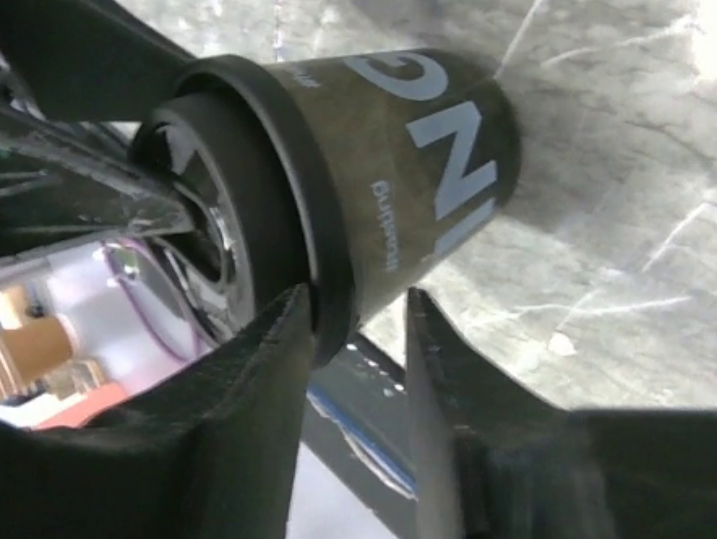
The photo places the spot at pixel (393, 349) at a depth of 321 mm.
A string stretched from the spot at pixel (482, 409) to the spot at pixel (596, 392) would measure 170 mm.
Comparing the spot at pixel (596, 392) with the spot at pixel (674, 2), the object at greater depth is the spot at pixel (596, 392).
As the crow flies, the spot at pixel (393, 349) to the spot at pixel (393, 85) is 176 mm.
